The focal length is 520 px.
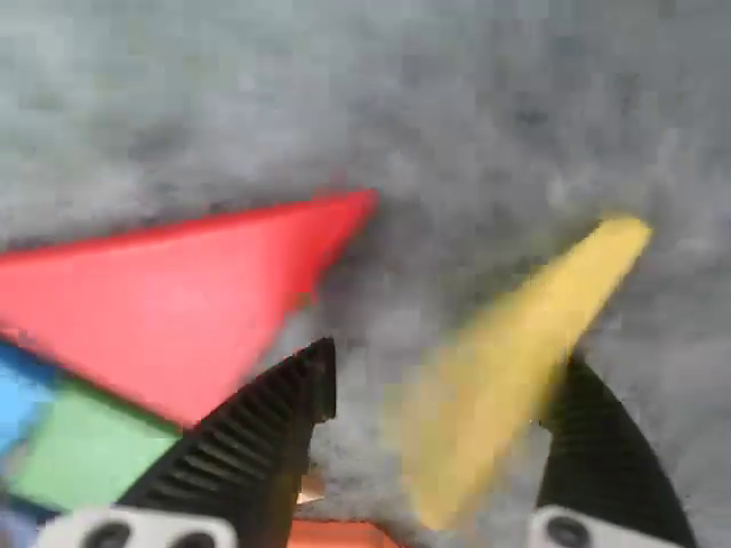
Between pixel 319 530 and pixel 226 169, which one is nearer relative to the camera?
pixel 226 169

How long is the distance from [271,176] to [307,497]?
8.0cm

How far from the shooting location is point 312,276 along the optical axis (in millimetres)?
99

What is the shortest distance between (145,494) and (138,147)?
2.37 inches

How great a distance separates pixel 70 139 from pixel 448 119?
0.069 meters

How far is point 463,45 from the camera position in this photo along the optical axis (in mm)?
86

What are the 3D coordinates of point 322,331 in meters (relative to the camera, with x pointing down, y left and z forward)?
(0.014, 0.008, 0.114)

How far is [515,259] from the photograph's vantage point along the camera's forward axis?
0.339 feet

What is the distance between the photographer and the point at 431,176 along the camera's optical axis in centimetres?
9.7

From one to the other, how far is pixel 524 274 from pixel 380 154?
0.124ft

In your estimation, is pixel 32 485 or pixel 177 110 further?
pixel 32 485

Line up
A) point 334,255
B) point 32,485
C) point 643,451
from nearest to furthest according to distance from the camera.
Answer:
1. point 643,451
2. point 334,255
3. point 32,485

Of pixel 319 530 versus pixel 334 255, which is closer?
pixel 334 255

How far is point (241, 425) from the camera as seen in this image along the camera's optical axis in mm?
95

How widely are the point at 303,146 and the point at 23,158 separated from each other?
0.175 ft

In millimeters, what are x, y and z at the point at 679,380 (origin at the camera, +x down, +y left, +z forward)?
(25, -69, 113)

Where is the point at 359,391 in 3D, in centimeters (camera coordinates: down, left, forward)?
(2.9, 0.0, 12.0)

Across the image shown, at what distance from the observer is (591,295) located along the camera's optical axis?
0.311ft

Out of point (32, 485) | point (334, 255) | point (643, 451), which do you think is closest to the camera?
point (643, 451)

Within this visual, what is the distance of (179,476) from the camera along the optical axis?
0.083m

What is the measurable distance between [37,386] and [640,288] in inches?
5.03

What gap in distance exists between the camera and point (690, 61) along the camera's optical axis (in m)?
0.085

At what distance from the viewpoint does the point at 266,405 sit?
101mm
